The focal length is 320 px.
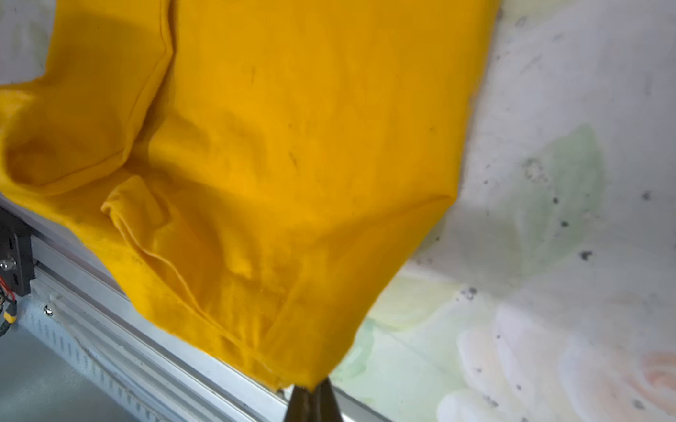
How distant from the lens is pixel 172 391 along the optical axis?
229mm

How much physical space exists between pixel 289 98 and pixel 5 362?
0.471m

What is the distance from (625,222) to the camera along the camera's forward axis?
0.114 meters

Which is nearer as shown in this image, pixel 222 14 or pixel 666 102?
pixel 666 102

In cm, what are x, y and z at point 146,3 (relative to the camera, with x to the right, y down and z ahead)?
(-9.1, -9.2, 14.3)

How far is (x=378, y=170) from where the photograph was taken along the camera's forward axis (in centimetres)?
13.2

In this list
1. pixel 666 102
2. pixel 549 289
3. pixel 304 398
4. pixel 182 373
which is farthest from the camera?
pixel 182 373

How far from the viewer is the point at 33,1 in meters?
0.181

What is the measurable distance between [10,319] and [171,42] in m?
0.325

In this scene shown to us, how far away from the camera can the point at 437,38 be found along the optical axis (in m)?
0.115

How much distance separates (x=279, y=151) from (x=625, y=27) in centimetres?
12.1

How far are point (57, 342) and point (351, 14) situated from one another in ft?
1.182

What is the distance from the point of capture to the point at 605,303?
12.2 centimetres

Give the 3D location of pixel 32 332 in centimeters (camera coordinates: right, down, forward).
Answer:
(-30.4, 11.3, 29.4)

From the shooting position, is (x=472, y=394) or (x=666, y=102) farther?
(x=472, y=394)

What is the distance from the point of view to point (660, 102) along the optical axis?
104 mm

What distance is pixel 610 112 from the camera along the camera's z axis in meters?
0.108

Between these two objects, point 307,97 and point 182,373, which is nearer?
point 307,97

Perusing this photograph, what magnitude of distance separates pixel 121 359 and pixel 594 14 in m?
0.335

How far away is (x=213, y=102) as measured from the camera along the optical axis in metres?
0.148

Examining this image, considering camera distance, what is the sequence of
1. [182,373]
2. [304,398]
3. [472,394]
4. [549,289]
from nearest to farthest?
[304,398], [549,289], [472,394], [182,373]

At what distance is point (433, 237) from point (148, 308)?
5.09 inches

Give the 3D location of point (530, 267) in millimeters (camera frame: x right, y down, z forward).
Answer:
(72, 20, 127)
